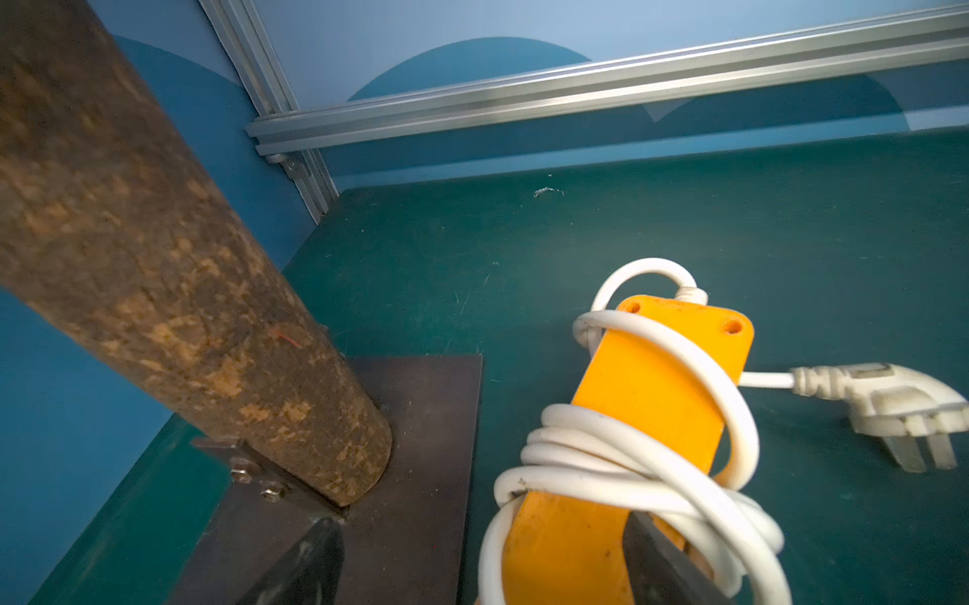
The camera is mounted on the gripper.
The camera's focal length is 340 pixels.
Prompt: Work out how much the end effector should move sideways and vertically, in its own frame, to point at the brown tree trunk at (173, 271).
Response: It's 7.8 centimeters left and 6.1 centimeters up.

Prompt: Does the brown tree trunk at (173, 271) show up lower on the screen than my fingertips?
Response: No.

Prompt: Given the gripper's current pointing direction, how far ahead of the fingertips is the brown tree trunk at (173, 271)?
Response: Roughly 2.1 centimeters.

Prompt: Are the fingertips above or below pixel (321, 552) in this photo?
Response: The fingertips appear above pixel (321, 552) in the photo.

